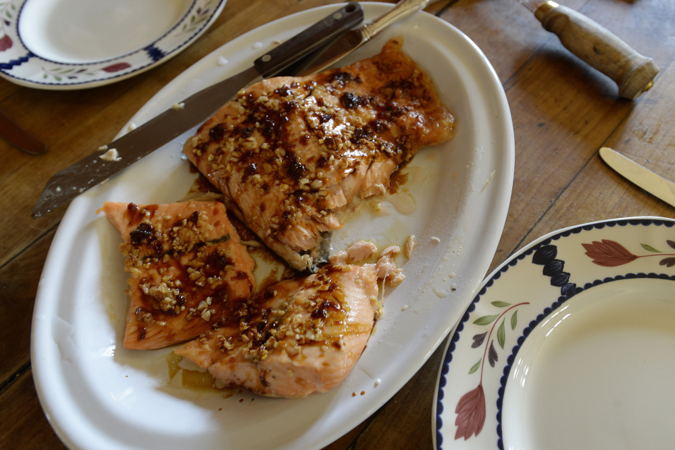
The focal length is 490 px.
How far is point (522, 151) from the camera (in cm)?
37.8
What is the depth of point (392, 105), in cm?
37.8
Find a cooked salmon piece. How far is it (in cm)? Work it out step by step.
Location: (317, 148)
Endpoints: (223, 196), (432, 85)
Span in the image = √((432 - 223)² + (196 - 85)²) = 237 px
True span ≈ 17.0 cm
Depth = focal length × true span / span in the image = 490 × 17.0 / 237 = 35.1 cm
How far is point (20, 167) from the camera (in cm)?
40.8
